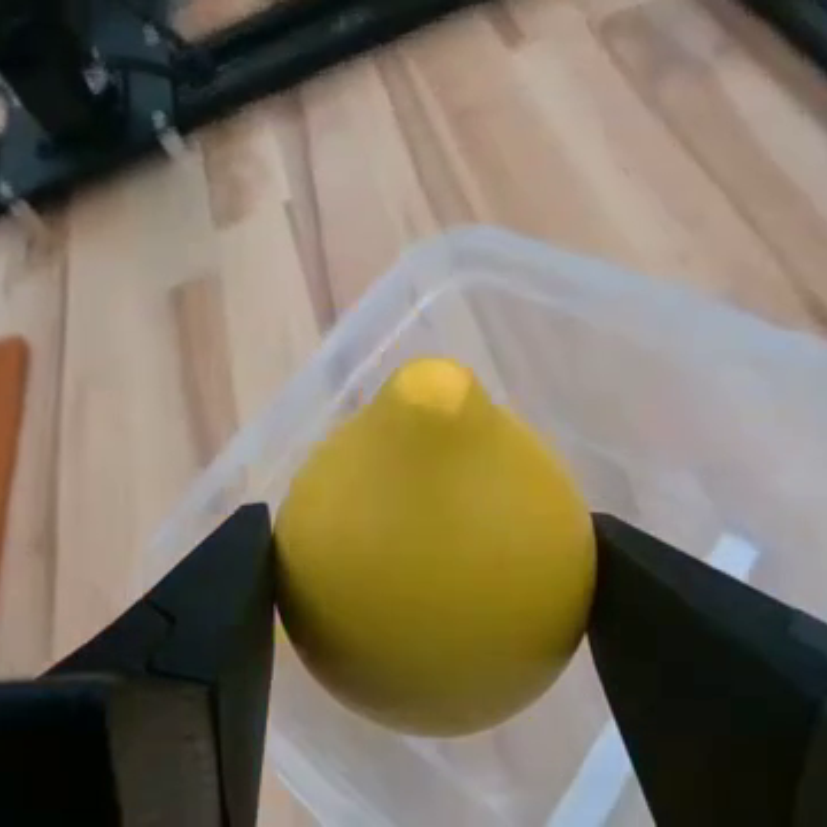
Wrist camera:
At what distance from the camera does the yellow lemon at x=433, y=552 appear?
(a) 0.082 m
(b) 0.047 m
a
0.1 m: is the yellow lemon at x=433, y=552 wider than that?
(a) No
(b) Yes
a
